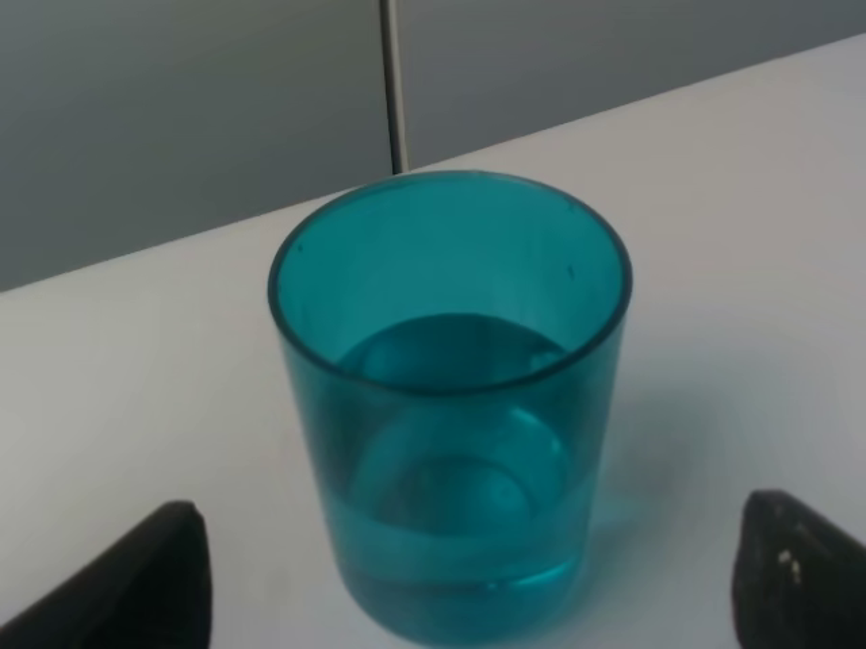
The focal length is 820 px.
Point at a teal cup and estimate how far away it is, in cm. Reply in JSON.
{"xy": [453, 407], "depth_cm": 14.4}
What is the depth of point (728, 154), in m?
0.368
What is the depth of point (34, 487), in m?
0.238
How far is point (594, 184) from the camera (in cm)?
35.3
